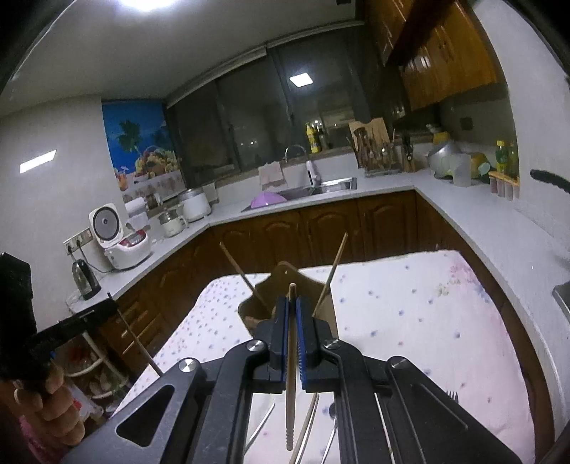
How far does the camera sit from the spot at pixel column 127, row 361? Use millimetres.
787 mm
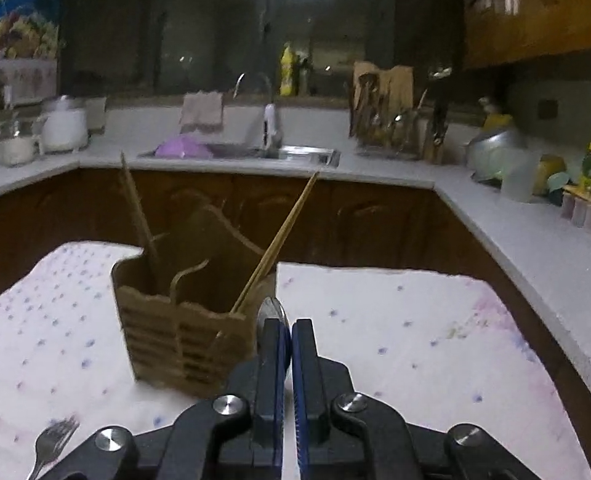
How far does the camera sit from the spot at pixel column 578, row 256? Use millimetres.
634 mm
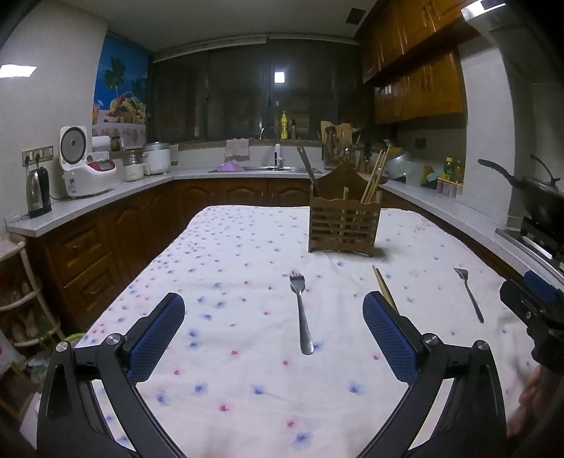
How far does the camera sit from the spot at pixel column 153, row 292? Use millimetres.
302 mm
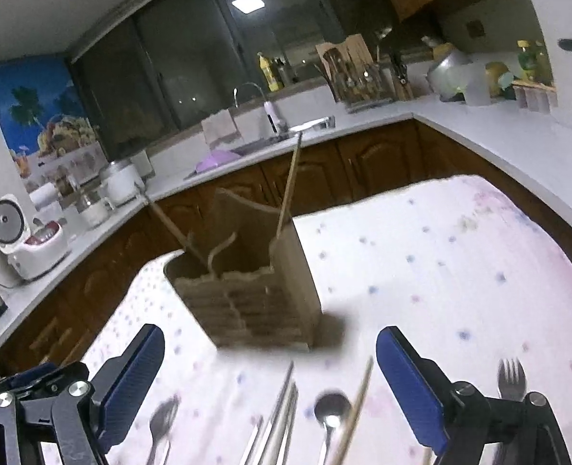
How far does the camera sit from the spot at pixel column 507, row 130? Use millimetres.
554 mm
